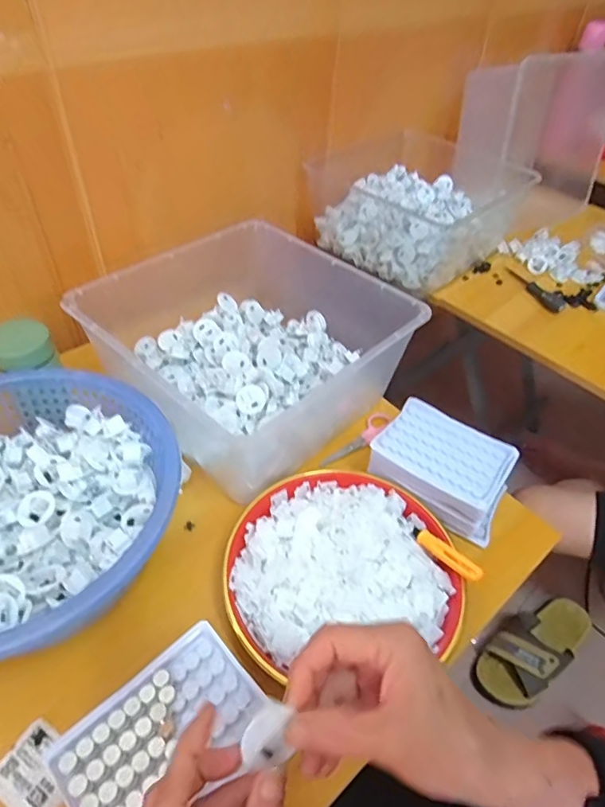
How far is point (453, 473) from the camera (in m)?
0.515
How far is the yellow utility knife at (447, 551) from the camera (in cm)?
47.0
